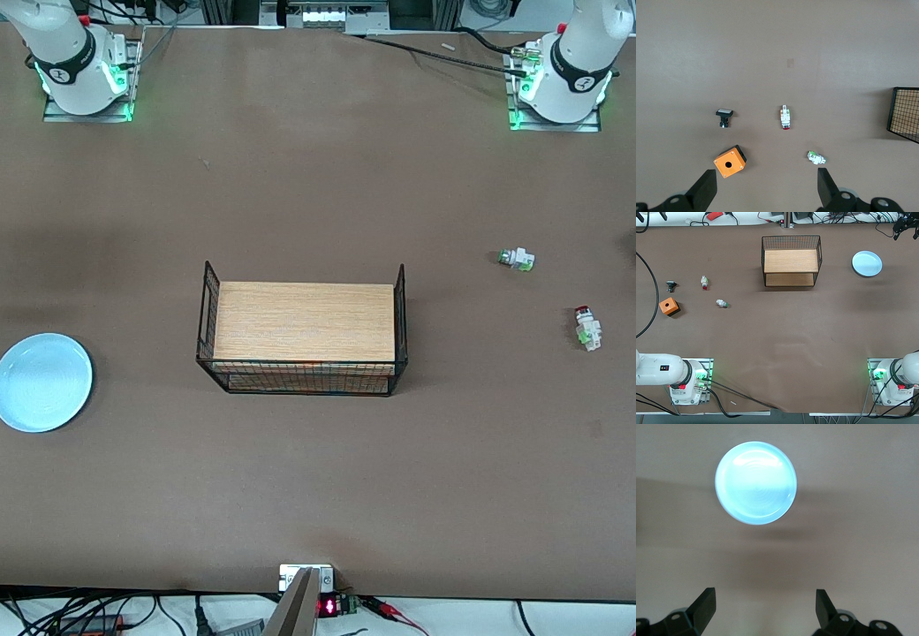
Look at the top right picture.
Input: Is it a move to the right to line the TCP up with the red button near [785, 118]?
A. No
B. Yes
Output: B.
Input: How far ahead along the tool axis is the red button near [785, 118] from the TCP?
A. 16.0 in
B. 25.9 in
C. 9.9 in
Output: A.
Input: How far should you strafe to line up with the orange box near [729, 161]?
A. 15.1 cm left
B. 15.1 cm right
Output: A.
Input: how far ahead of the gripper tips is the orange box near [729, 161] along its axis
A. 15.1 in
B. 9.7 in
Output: A.
